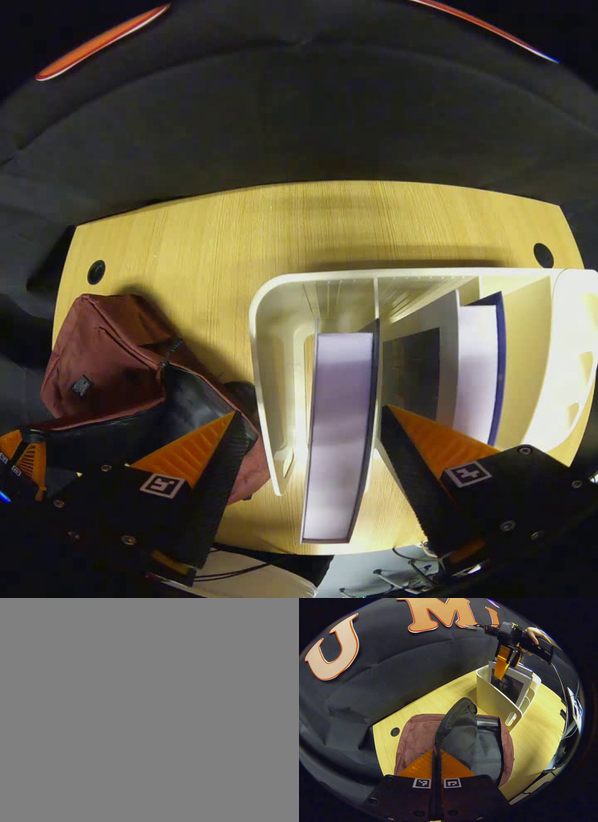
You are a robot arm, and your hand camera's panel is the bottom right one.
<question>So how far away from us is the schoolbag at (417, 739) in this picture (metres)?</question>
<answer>0.306 meters</answer>
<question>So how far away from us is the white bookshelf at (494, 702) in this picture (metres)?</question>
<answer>0.360 meters</answer>
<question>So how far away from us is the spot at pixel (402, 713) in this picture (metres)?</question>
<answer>0.520 meters</answer>
